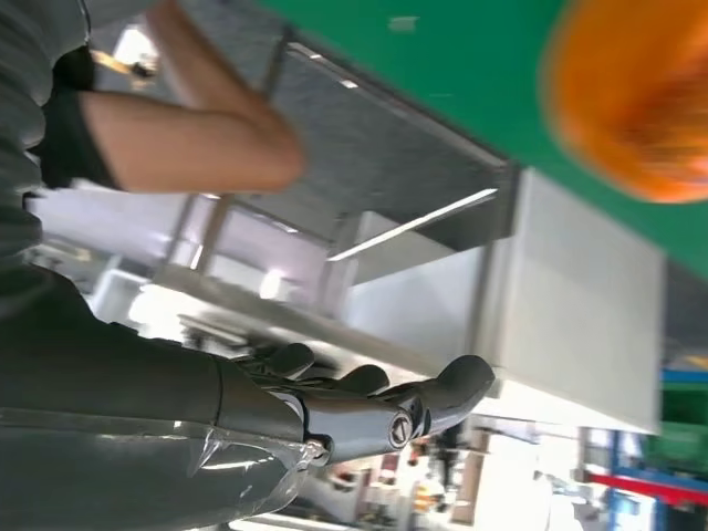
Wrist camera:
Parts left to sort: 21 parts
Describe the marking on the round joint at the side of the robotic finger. A slotted, screw-like circle
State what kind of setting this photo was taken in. An indoor workshop or lab
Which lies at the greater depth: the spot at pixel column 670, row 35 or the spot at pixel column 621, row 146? spot at pixel column 621, row 146
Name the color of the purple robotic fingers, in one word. Black
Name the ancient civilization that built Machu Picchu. The Inca
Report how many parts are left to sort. 21 parts
